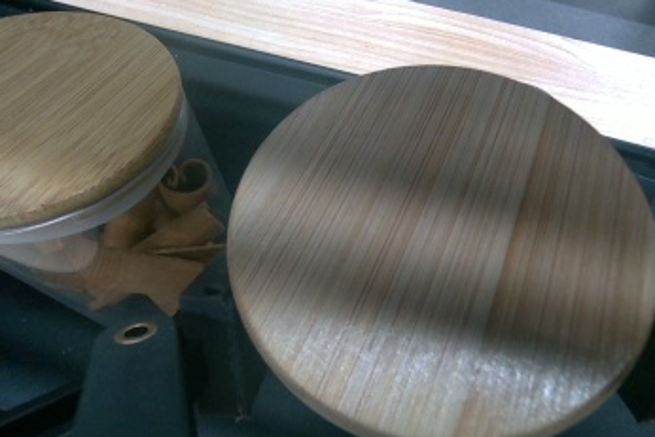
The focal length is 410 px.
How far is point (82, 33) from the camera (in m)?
0.109
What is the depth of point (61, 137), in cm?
9.1
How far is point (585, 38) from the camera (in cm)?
123.6
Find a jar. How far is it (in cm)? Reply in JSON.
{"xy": [108, 195], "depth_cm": 8.9}
